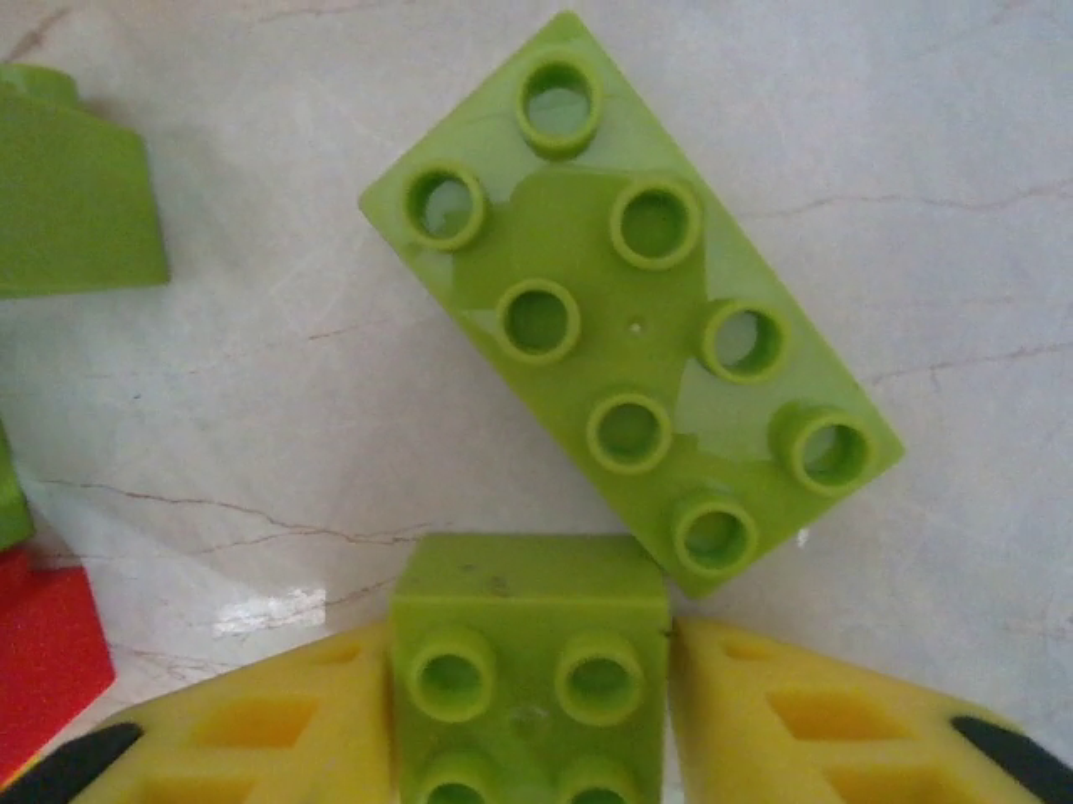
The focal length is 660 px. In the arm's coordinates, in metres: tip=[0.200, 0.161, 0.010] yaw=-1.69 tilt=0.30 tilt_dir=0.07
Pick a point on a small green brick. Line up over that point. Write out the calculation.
Small green brick: pixel (532, 612)
Spot straight below the gripper: (539, 652)
Gap right in the picture ≈ 0.000 m
Gap up in the picture ≈ 0.015 m
Picture right, in the arm's axes = (cos(yaw), sin(yaw)) = (cos(-1.69), sin(-1.69)) = (-0.119, -0.993)
Picture up, in the arm's axes = (-sin(yaw), cos(yaw)) = (0.993, -0.119)
Move = gap right · picture right + gap up · picture up = 0.000 · (-0.119, -0.993) + 0.015 · (0.993, -0.119) = (0.015, -0.002) m
Target = tip + move = (0.200, 0.161) + (0.015, -0.002) = (0.215, 0.159) m
Length of the move = √(0.015² + (-0.002)²) = 0.015 m
Lined up already (within 0.02 m)? 0.015 < 0.02, so yes
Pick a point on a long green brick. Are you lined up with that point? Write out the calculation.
Long green brick: pixel (629, 367)
Spot straight below the gripper: (539, 652)
Gap right in the picture ≈ 0.011 m
Gap up in the picture ≈ 0.042 m
Picture right, in the arm's axes = (cos(yaw), sin(yaw)) = (cos(-1.69), sin(-1.69)) = (-0.119, -0.993)
Picture up, in the arm's axes = (-sin(yaw), cos(yaw)) = (0.993, -0.119)
Move = gap right · picture right + gap up · picture up = 0.011 · (-0.119, -0.993) + 0.042 · (0.993, -0.119) = (0.040, -0.016) m
Target = tip + move = (0.200, 0.161) + (0.040, -0.016) = (0.240, 0.145) m
Length of the move = √(0.040² + (-0.016)²) = 0.043 m
Lined up (within 0.02 m)? 0.043 ≥ 0.02, so no
